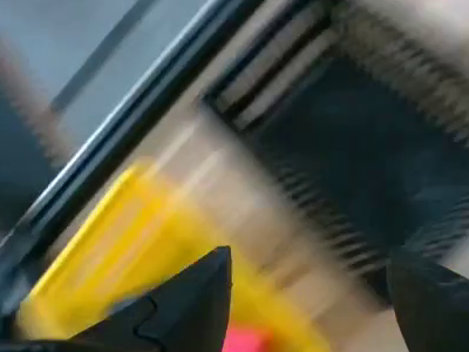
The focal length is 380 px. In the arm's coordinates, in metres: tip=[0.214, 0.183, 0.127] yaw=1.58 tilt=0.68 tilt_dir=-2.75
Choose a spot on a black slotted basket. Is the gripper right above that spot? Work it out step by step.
Black slotted basket: at (391, 183)
Spot straight below the gripper: (356, 285)
Gap right in the image ~ 0.025 m
Gap up in the image ~ 0.059 m
Image right, in the arm's axes = (cos(yaw), sin(yaw)) = (cos(1.58), sin(1.58)) = (-0.009, 1.000)
Image up, in the arm's axes = (-sin(yaw), cos(yaw)) = (-1.000, -0.009)
Move = gap right * image right + gap up * image up = 0.025 * (-0.009, 1.000) + 0.059 * (-1.000, -0.009) = (-0.059, 0.024) m
New position = tip + move = (0.214, 0.183) + (-0.059, 0.024) = (0.155, 0.207) m
Length of the move = sqrt((-0.059)**2 + 0.024**2) = 0.064 m
Lined up (within 0.02 m)? 0.064 >= 0.02, so no
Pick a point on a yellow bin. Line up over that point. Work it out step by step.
Yellow bin: at (121, 275)
Spot straight below the gripper: (356, 285)
Gap right in the image ~ -0.163 m
Gap up in the image ~ 0.008 m
Image right, in the arm's axes = (cos(yaw), sin(yaw)) = (cos(1.58), sin(1.58)) = (-0.009, 1.000)
Image up, in the arm's axes = (-sin(yaw), cos(yaw)) = (-1.000, -0.009)
Move = gap right * image right + gap up * image up = -0.163 * (-0.009, 1.000) + 0.008 * (-1.000, -0.009) = (-0.007, -0.163) m
New position = tip + move = (0.214, 0.183) + (-0.007, -0.163) = (0.207, 0.020) m
Length of the move = sqrt((-0.007)**2 + (-0.163)**2) = 0.163 m
Lined up to begin with (within 0.02 m)? 0.163 >= 0.02, so no
